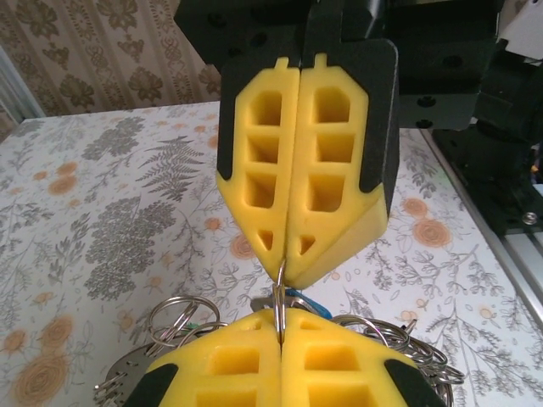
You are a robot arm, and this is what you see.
Looking at this photo, what's the depth of the point at (75, 153)?
approx. 0.535 meters

What is the true 3D distance from the point at (75, 153) to the point at (103, 107)?
approx. 0.195 meters

Of the two, the point at (193, 218) and the point at (357, 237), which is closest to the camera?
the point at (357, 237)

Can you tell me whether the point at (47, 19) or the point at (405, 28) is closer to the camera?
the point at (405, 28)

